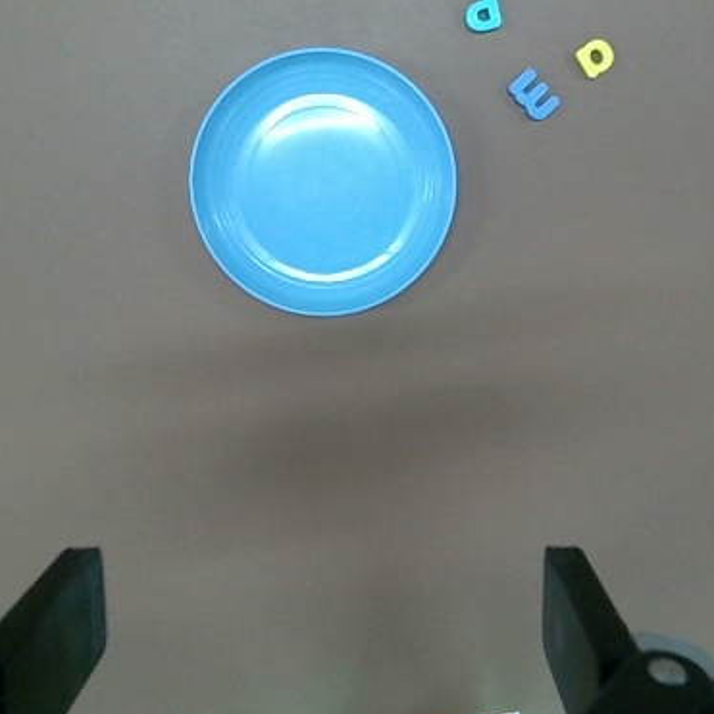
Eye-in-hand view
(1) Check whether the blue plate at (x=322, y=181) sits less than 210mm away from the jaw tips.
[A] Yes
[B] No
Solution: [B]
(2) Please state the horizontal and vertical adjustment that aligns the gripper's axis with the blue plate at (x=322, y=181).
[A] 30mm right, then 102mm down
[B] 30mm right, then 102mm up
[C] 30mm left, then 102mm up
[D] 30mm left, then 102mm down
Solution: [C]
